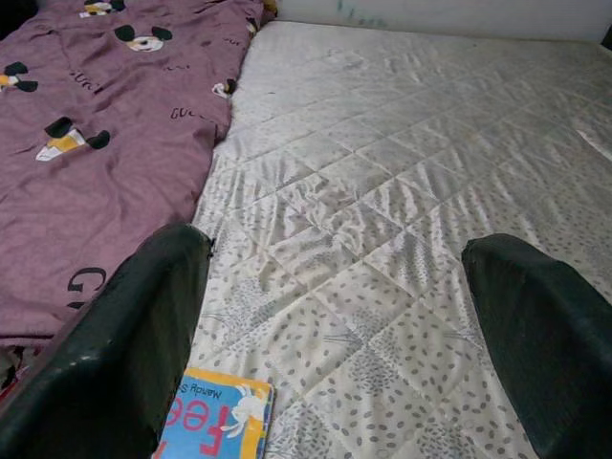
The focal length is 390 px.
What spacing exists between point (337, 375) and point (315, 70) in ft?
2.597

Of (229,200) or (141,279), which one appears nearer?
(141,279)

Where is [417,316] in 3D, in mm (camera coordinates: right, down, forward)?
(139, 112, 486)

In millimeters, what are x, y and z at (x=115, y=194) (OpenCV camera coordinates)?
(-281, -48, 571)

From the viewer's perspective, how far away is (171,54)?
93.7 centimetres

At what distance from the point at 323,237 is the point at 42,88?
68.2cm

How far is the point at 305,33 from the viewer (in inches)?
46.11

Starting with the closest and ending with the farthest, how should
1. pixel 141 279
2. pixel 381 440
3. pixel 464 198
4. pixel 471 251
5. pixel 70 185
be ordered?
pixel 141 279, pixel 471 251, pixel 381 440, pixel 70 185, pixel 464 198

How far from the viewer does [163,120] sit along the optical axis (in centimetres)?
72.9

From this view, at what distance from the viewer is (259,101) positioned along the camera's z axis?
853 mm

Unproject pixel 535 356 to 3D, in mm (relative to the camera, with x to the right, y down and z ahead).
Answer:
(44, 24, 74)

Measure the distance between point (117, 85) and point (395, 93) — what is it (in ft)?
2.035

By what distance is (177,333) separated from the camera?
0.257ft

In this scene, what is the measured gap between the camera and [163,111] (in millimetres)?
752

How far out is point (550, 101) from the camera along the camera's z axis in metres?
0.949

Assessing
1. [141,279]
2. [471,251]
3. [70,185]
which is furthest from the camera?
[70,185]

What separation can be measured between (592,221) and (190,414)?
67.0cm

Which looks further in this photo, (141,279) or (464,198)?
(464,198)

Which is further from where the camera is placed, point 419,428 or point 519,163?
point 519,163

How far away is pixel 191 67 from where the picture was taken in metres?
0.897

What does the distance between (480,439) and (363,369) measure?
0.426 feet

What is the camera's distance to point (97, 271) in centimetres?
47.5

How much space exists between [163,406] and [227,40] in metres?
1.099
